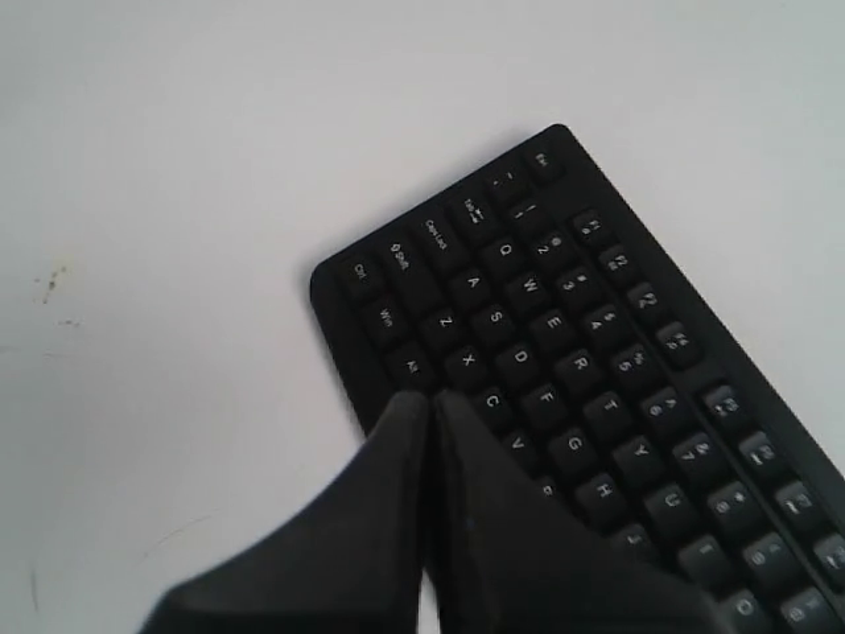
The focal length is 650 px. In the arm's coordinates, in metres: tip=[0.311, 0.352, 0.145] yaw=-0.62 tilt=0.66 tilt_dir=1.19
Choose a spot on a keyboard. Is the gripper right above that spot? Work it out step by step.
Keyboard: at (594, 357)
Going straight down, the gripper lands at: (484, 476)
Error right in the picture ≈ 0.046 m
Error up in the picture ≈ 0.046 m
Picture right, in the arm's axes = (cos(yaw), sin(yaw)) = (cos(-0.62), sin(-0.62)) = (0.814, -0.581)
Picture up, in the arm's axes = (-sin(yaw), cos(yaw)) = (0.581, 0.814)
Move = error right × picture right + error up × picture up = 0.046 × (0.814, -0.581) + 0.046 × (0.581, 0.814) = (0.064, 0.011) m
New position = tip + move = (0.311, 0.352) + (0.064, 0.011) = (0.375, 0.363) m
Length of the move = √(0.064² + 0.011²) = 0.065 m
Lined up (within 0.02 m)? 0.065 ≥ 0.02, so no
